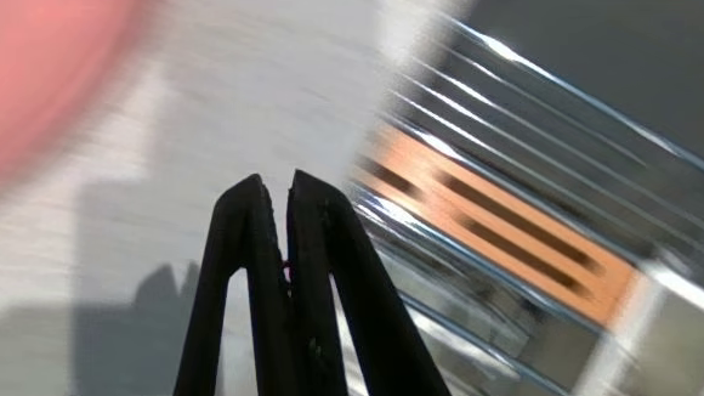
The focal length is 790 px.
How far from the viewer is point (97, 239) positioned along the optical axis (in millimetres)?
227

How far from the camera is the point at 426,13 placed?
0.259 meters

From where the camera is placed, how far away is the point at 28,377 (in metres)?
0.215

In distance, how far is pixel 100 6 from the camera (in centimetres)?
22.4

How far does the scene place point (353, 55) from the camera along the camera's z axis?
25.3 cm

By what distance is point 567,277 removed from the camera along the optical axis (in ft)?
1.744

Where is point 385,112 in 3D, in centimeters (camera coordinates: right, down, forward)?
(0.9, -2.6, 25.1)

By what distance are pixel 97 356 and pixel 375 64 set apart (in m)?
0.124

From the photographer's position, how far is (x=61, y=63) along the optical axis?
22.1 cm

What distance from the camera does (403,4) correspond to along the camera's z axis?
0.259 metres

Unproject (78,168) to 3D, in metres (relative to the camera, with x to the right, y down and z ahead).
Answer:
(-0.084, -0.009, 0.231)

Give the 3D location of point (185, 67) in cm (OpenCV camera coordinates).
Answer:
(-5.3, -4.1, 24.3)

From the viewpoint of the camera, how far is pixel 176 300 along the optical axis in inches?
8.97
